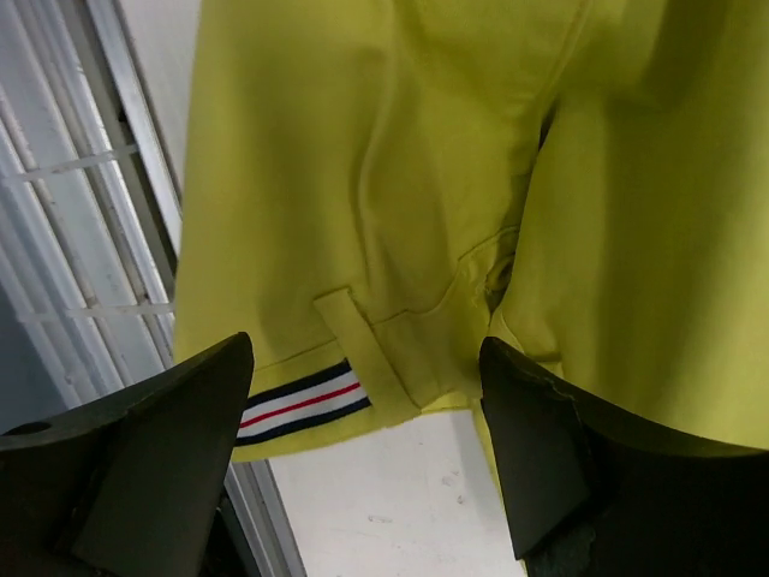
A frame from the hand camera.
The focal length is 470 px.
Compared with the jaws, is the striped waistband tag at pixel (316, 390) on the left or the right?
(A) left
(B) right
(A) left

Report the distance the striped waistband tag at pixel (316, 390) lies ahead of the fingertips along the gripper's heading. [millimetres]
5 mm

